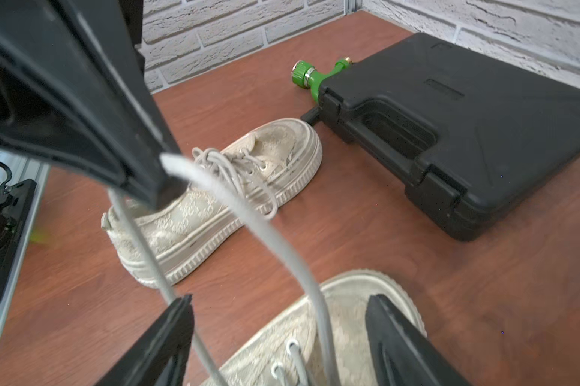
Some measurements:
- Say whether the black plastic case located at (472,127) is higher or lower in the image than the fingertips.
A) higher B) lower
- A)
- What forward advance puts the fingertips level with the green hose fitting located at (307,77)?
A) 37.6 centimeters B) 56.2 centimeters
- A)
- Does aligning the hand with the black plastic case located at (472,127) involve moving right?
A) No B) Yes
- B)
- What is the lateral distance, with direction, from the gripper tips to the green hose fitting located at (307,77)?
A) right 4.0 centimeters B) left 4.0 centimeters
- A)
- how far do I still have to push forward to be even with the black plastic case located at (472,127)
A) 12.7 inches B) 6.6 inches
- B)
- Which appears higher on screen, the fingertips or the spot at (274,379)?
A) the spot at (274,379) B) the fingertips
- B)
